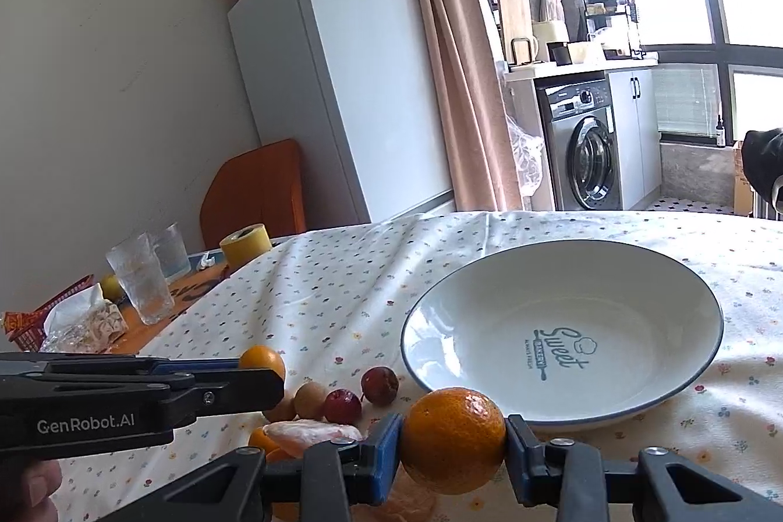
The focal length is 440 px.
The dark red fruit at pixel <379, 381> is roughly 2.4 cm across.
Checking the white plate against the yellow tape roll, the farther from the camera turns out to be the yellow tape roll.
The 3D distance between the dark red fruit at pixel <379, 381> and the white plate at pixel <574, 334> comes to 13.7 cm.
